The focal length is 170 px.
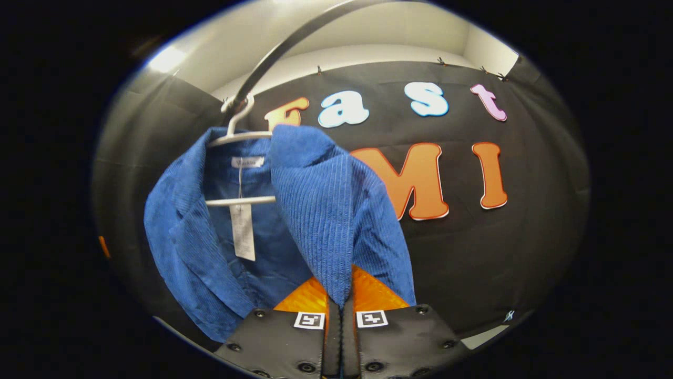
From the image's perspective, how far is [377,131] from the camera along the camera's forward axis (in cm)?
59.5

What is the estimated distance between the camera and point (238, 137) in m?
0.187

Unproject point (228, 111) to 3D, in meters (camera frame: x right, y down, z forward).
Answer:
(-0.181, -0.153, 0.203)

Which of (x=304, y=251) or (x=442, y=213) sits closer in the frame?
(x=304, y=251)

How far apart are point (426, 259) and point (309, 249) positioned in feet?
1.845

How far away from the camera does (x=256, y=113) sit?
31.81 inches

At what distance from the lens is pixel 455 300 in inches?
16.99

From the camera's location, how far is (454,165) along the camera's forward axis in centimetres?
49.7

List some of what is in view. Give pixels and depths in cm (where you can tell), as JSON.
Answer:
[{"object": "hanger", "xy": [236, 137]}, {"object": "rail", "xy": [283, 50]}, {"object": "white tag", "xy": [243, 237], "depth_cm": 20.3}]

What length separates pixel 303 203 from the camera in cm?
12.3

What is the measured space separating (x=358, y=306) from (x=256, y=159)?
22.7 centimetres

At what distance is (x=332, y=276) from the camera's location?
0.097m

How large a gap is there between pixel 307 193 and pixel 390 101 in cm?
68.9

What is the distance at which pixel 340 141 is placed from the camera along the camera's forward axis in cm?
63.4

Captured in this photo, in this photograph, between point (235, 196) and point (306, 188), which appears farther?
point (235, 196)

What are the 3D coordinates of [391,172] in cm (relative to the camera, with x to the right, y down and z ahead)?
(19.0, -8.2, 56.5)

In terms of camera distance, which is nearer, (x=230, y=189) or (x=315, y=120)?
(x=230, y=189)

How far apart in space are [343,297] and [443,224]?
1.812 ft
